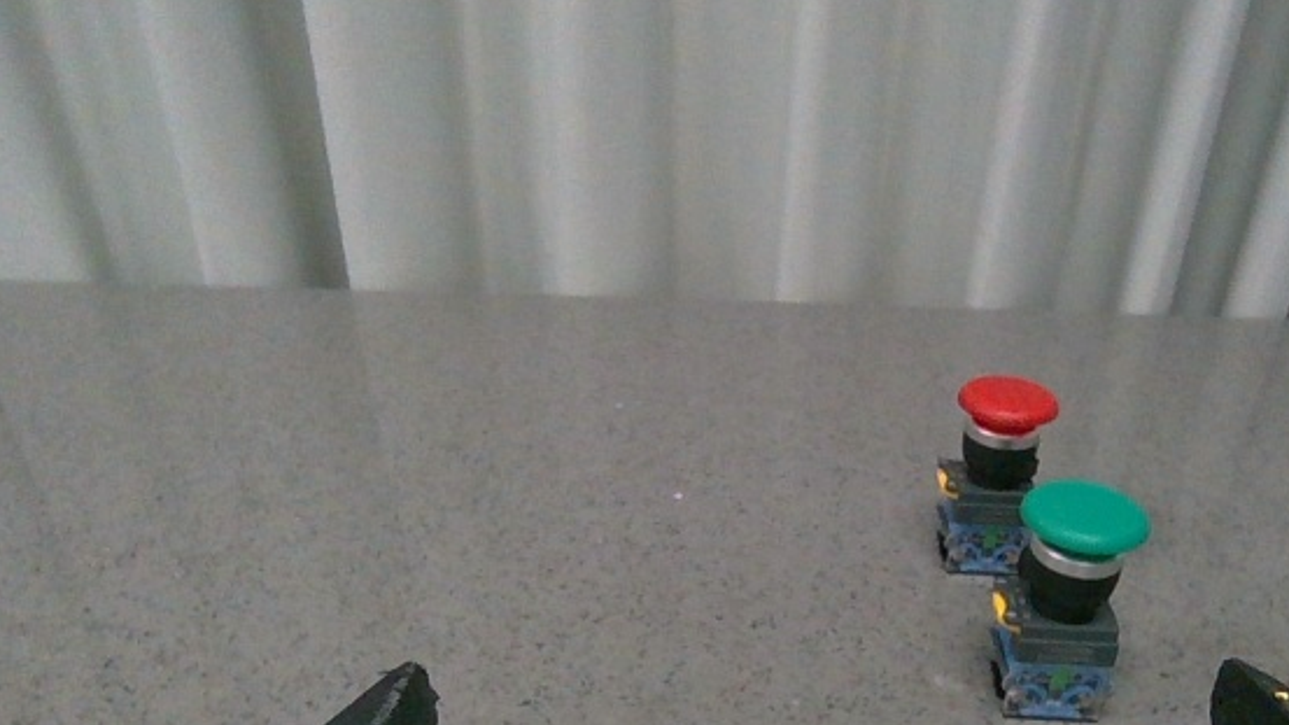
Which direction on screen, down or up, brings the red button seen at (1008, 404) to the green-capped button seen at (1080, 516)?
down
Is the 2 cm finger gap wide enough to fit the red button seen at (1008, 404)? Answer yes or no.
no
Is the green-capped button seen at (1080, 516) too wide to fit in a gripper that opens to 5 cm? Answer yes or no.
no
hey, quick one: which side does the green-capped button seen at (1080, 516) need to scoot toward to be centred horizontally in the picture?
left
